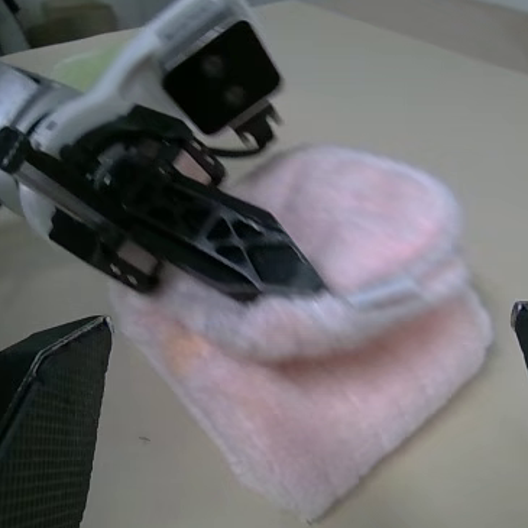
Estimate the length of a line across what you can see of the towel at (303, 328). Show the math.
Real size ≈ 13.7 cm
Opposite edges: (196, 419), (454, 201)
Size in pixels = sqrt((454 - 196)^2 + (419 - 201)^2) = 338 px
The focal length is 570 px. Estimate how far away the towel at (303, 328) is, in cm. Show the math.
Depth = focal length * real size / size in pixels = 570 * 13.7 / 338 = 23.1 cm
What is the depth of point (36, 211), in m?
0.20
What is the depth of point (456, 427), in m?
0.23
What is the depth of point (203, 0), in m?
0.20
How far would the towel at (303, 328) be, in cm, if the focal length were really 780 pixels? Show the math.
Depth = focal length * real size / size in pixels = 780 * 13.7 / 338 = 31.6 cm
